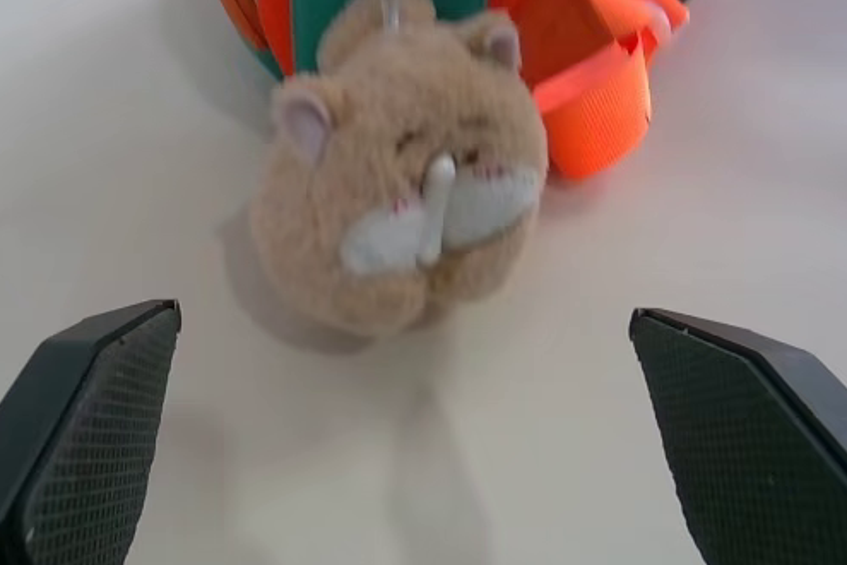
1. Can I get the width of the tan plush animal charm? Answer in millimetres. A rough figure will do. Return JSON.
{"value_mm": 59}
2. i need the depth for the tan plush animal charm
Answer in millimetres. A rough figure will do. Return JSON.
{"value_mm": 137}
